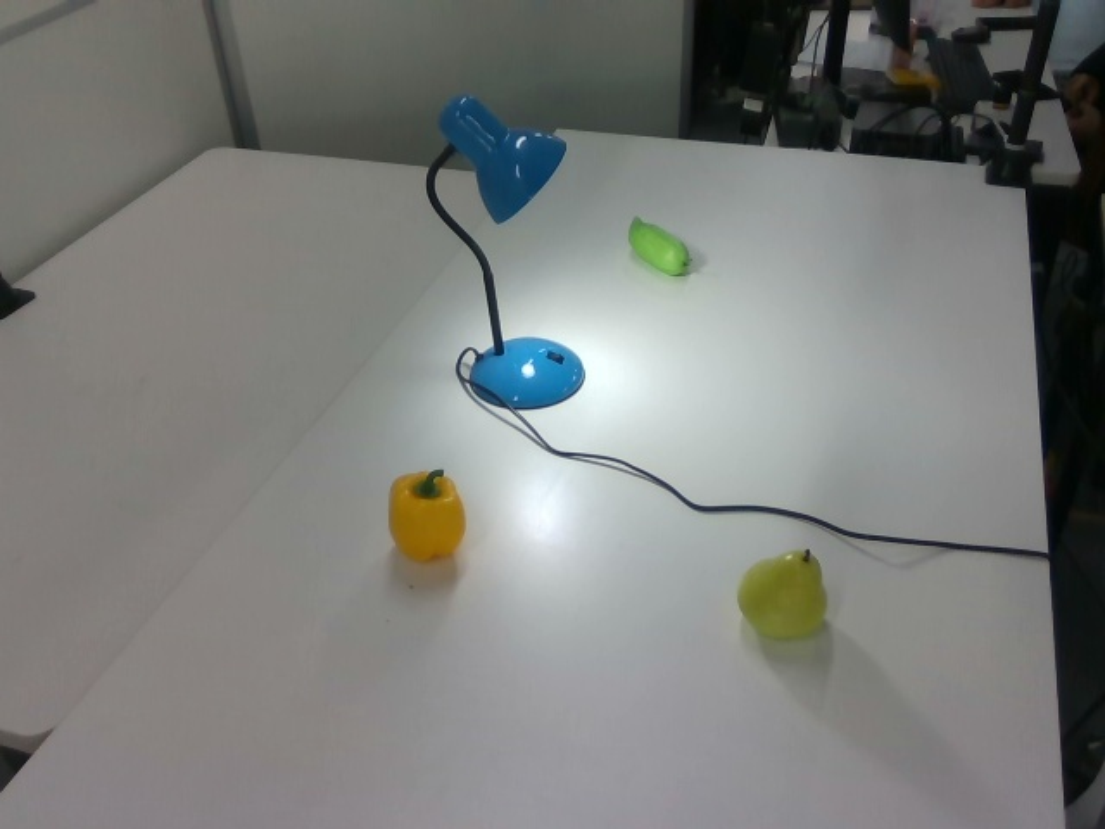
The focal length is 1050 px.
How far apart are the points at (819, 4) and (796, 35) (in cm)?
3.3
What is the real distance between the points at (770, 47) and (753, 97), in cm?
4.7
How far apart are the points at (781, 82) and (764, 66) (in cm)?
12.5
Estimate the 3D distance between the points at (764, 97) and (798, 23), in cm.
9.4
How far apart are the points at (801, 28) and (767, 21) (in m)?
0.054
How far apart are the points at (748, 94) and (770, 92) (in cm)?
2.4
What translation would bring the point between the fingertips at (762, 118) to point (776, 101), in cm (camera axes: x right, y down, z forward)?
2.0, -2.5, 2.9
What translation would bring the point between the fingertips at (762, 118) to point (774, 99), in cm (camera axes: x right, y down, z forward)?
1.8, -2.7, 2.9
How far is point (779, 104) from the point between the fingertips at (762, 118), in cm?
4.4
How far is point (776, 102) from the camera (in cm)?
104.8
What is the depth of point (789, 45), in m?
0.945
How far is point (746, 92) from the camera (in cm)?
93.5
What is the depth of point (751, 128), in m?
0.968
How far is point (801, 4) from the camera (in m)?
0.916
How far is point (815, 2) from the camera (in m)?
0.919
